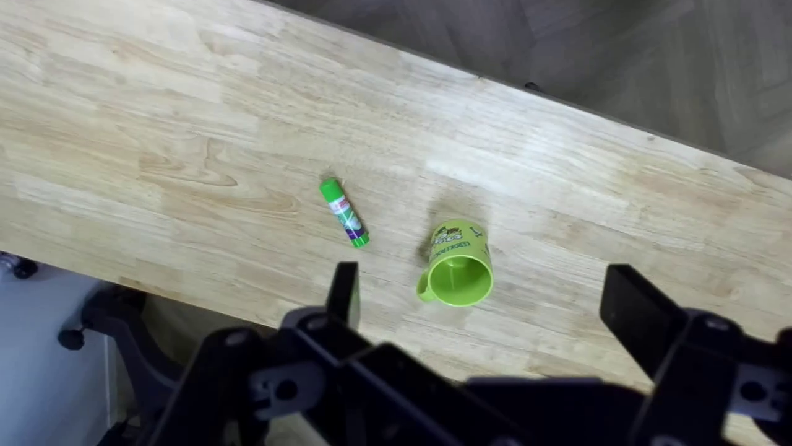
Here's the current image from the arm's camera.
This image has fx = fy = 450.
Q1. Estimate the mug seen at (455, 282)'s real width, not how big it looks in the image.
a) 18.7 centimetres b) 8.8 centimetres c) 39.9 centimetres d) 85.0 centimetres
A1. b

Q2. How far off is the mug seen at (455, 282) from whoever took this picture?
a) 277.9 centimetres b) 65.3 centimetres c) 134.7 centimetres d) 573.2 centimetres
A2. b

